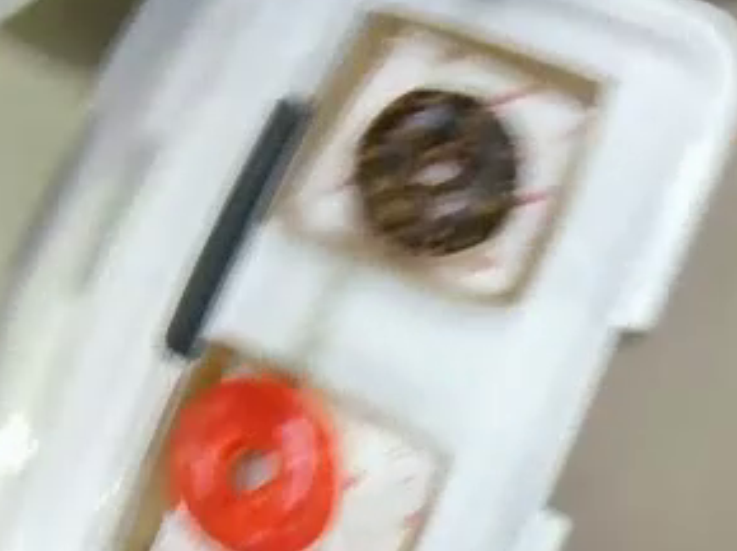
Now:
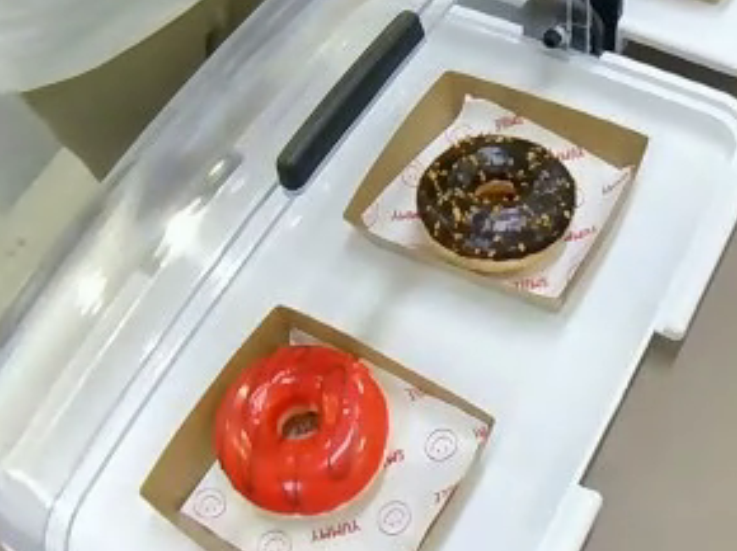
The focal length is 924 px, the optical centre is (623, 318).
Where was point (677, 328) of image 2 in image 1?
[643, 320]
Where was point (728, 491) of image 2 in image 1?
[703, 490]
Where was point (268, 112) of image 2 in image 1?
[145, 237]
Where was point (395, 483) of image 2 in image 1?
[356, 510]
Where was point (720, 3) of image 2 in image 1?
out of view
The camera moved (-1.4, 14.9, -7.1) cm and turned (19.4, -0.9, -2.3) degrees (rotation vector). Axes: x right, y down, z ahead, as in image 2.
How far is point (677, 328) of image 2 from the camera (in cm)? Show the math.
Same point in image 1: (643, 320)
Lens distortion: small
With the camera's turn undone = (643, 320) rotated by (-19.4, 0.9, 2.3) degrees = (653, 647)
Parallax in y = 647 - 328 = 319 px
Pixels from centre = 647 - 318 = 329 px
Depth = (focal length * move down - pixels from centre * move ahead) / parallax = (924 * 14.9 - 329 * (-7.1)) / 319 = (13767.6 - (-2335.9)) / 319 = 16103.5 / 319 = 50.5 cm
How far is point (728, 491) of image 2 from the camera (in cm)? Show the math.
Same point in image 1: (703, 490)
Lens distortion: small
With the camera's turn undone = (703, 490) rotated by (-19.4, 0.9, 2.3) degrees = (715, 855)
Parallax in y = 855 - 491 = 364 px
Pixels from centre = 855 - 318 = 537 px
Depth = (focal length * move down - pixels from centre * move ahead) / parallax = (924 * 14.9 - 537 * (-7.1)) / 364 = (13767.6 - (-3812.7)) / 364 = 17580.3 / 364 = 48.3 cm
